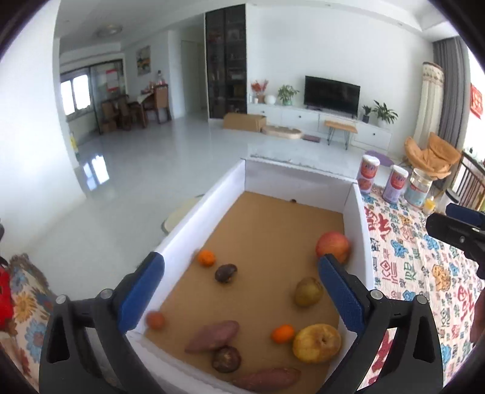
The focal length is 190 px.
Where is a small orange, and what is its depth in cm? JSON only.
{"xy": [206, 258], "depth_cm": 33.3}
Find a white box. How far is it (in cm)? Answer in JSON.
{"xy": [361, 242], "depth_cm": 26.6}
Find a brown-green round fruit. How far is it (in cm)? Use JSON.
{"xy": [308, 292], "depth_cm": 25.3}
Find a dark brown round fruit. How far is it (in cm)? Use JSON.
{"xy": [226, 273], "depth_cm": 30.2}
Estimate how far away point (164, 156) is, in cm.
215.5
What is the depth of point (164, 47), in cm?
291.9
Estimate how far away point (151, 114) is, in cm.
365.7
